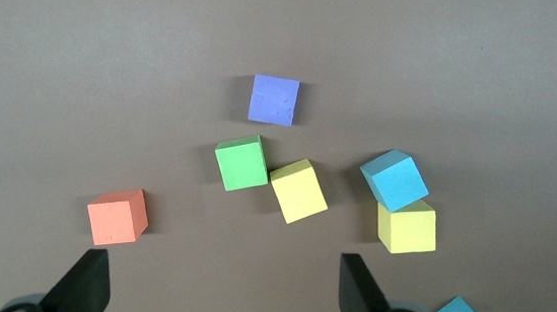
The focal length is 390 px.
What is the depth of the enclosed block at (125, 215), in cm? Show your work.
Actual span ≈ 7.8 cm
Endpoints: (90, 221), (145, 213)
Span in the image = √((145 - 90)² + (221 - 213)²) = 56 px
Distance from the camera = focal length × actual span / span in the image = 390 × 7.8 / 56 = 54.3 cm
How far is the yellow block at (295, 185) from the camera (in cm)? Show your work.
Actual span ≈ 7.6 cm
Endpoints: (288, 165), (307, 216)
Span in the image = √((307 - 288)² + (216 - 165)²) = 54 px
Distance from the camera = focal length × actual span / span in the image = 390 × 7.6 / 54 = 54.9 cm
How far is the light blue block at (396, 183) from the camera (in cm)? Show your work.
Actual span ≈ 7.7 cm
Endpoints: (382, 155), (407, 205)
Span in the image = √((407 - 382)² + (205 - 155)²) = 56 px
Distance from the camera = focal length × actual span / span in the image = 390 × 7.7 / 56 = 53.6 cm
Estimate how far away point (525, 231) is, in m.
0.59
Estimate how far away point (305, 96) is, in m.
0.58
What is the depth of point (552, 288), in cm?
60.4
